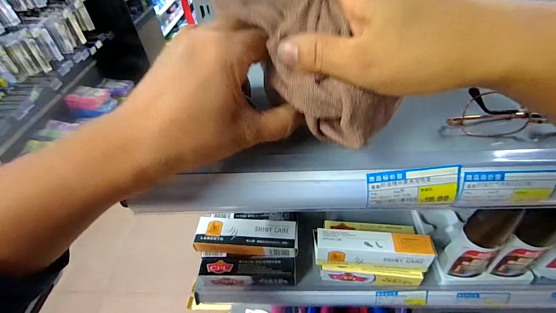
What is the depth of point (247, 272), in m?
0.385
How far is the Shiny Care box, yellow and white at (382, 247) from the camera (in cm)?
37.2
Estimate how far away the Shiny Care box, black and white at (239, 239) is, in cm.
40.7
